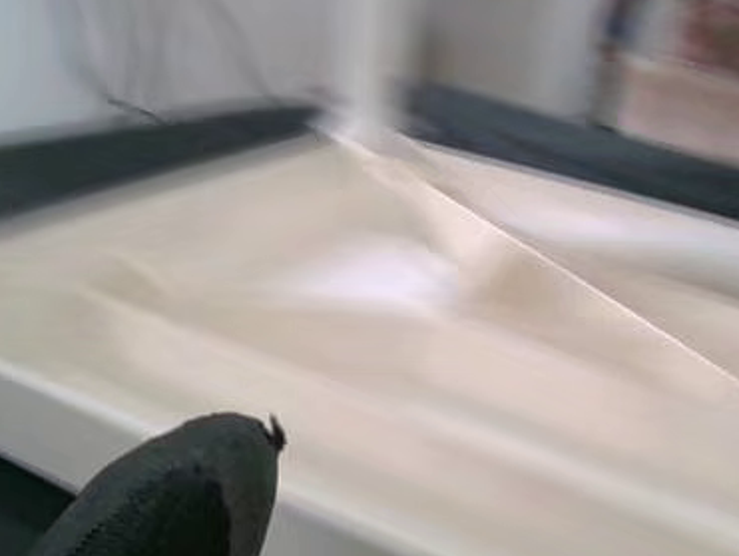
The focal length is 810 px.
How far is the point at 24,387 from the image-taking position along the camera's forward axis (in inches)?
9.53

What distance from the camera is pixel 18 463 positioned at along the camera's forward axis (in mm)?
252

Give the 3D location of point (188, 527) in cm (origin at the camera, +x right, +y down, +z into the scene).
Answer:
(-1.7, 2.3, 7.6)

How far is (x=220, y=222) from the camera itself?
0.38 meters

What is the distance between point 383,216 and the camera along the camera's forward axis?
0.40 meters

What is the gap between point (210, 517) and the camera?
0.259ft

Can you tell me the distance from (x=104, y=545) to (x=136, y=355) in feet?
0.68

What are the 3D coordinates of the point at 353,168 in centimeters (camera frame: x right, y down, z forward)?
(-0.9, -6.0, 46.2)

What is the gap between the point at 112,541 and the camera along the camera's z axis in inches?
2.75

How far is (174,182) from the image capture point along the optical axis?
40.9 centimetres

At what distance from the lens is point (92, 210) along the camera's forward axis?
367mm

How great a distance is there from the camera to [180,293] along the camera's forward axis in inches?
12.29

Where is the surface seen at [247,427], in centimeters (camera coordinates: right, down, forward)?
(-1.4, 1.7, 9.4)
